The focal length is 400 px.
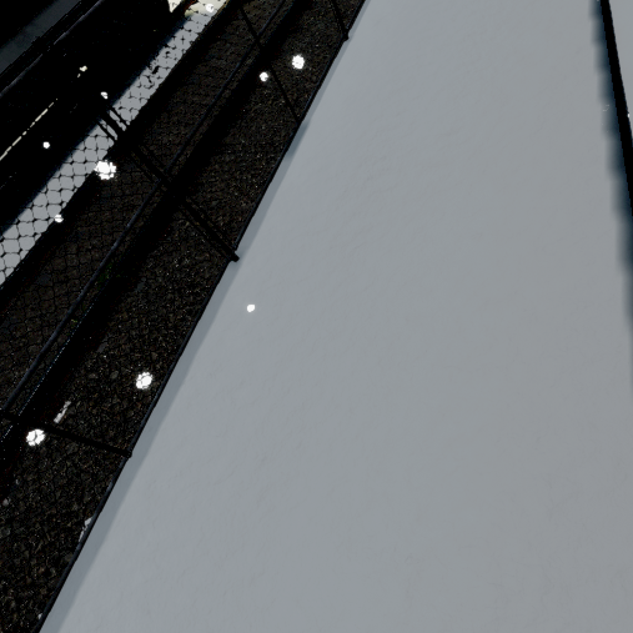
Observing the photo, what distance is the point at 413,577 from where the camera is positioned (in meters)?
2.41

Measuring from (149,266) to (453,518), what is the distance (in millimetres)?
3884

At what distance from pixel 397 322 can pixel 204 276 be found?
82.3 inches

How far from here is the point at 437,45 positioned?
16.4ft

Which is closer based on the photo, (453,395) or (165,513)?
(453,395)

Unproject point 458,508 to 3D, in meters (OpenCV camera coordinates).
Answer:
(0.90, 1.20, 2.48)

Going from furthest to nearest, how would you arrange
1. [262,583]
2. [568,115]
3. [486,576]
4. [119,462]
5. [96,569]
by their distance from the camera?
[568,115] > [119,462] > [96,569] > [262,583] > [486,576]

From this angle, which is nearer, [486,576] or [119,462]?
[486,576]

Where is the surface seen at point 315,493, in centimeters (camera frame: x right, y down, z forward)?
(0, 129, 294)

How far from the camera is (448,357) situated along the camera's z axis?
3.02 m

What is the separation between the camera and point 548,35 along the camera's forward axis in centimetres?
453

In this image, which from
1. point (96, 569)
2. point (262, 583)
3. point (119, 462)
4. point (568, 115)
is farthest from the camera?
point (568, 115)

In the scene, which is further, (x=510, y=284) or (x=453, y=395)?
(x=510, y=284)

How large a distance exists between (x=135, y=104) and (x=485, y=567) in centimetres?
925

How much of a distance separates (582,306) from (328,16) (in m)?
6.20

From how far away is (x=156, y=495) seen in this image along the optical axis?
319cm

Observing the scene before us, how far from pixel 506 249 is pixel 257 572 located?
3127 millimetres

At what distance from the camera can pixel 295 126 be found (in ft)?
16.2

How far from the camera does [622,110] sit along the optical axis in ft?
10.1

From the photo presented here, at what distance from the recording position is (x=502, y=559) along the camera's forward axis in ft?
7.42

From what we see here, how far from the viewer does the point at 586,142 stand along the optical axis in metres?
3.50

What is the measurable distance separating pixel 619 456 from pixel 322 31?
676 centimetres

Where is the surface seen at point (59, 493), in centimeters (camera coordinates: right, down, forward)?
(-211, 146, 342)
